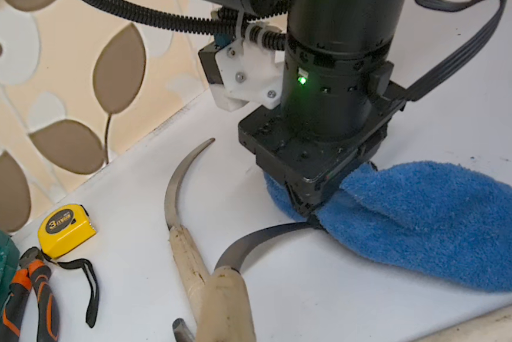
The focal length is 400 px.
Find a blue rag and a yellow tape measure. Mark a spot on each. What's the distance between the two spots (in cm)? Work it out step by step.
Blue rag: at (427, 216), depth ≈ 23.7 cm
Yellow tape measure: at (66, 229), depth ≈ 42.9 cm
Offset in the image plane ≈ 29.2 cm
Depth offset = 42.9 - 23.7 = 19.2 cm
Total distance = √(offset in the image plane² + depth offset²) = √(29.2² + 19.2²) = 34.9 cm
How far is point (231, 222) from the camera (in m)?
0.376
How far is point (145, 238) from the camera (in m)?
0.408
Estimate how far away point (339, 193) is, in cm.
26.9
